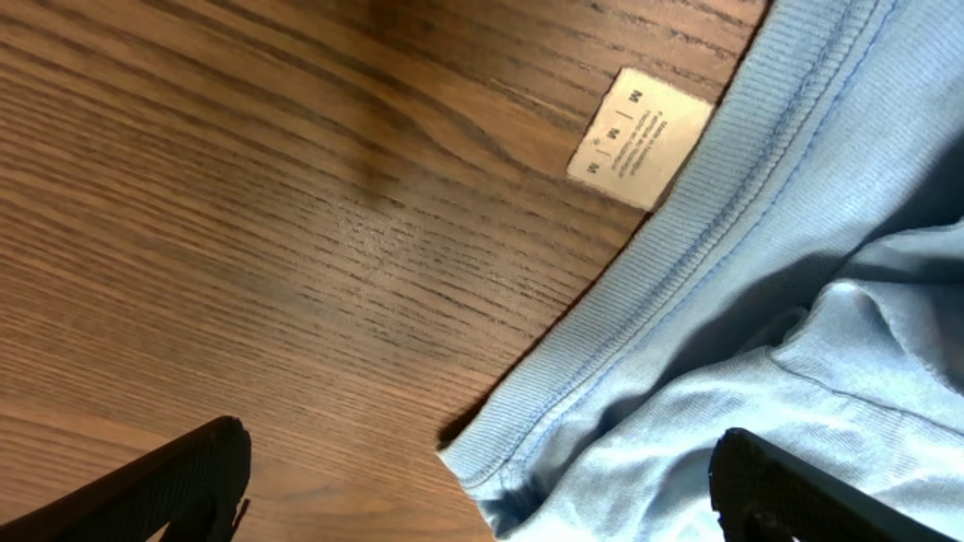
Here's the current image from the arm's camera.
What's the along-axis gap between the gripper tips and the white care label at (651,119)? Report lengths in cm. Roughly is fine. 4 cm
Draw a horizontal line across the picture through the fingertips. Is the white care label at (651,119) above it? yes
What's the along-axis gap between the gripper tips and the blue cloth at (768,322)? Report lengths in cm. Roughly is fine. 4 cm
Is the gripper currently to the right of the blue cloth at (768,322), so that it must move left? no
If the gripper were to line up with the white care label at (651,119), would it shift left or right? right
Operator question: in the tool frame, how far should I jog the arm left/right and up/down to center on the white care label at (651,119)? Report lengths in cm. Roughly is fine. right: 4 cm, up: 6 cm
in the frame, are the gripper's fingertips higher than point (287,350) no
